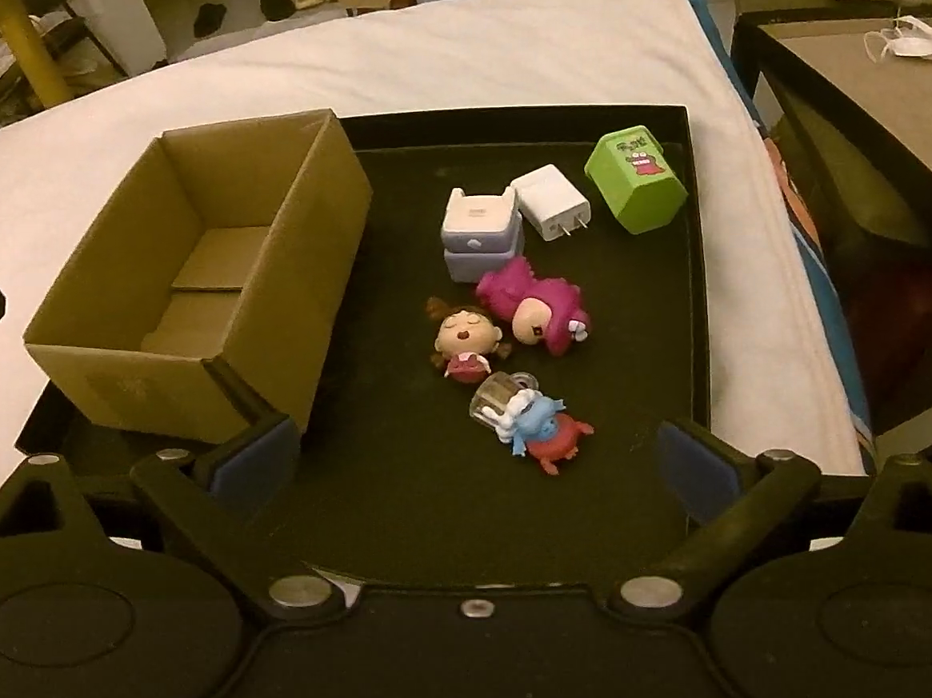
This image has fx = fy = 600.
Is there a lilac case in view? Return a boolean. True
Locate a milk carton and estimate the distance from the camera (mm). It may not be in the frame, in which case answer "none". none
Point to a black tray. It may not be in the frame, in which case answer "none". <622, 493>
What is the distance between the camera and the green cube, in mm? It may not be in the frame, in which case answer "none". 357 mm
